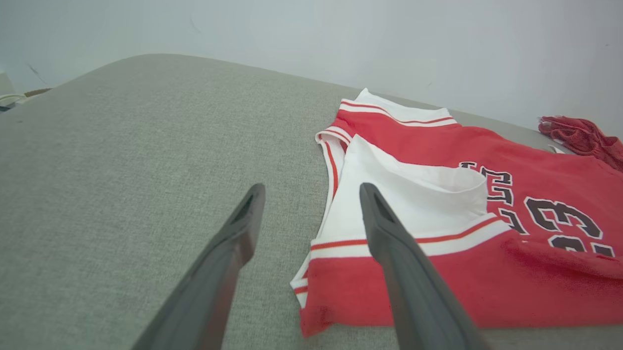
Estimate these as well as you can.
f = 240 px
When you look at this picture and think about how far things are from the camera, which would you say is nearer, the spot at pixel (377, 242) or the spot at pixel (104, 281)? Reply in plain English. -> Of the spot at pixel (377, 242) and the spot at pixel (104, 281), the one in front from the camera's view is the spot at pixel (377, 242).
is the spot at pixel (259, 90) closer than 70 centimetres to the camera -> yes
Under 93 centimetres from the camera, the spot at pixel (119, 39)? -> yes
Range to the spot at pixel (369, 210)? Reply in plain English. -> In this image, the depth of the spot at pixel (369, 210) is roughly 9.1 centimetres.
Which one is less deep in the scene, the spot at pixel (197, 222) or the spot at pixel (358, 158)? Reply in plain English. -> From the camera's viewpoint, the closer of the spot at pixel (197, 222) and the spot at pixel (358, 158) is the spot at pixel (197, 222).
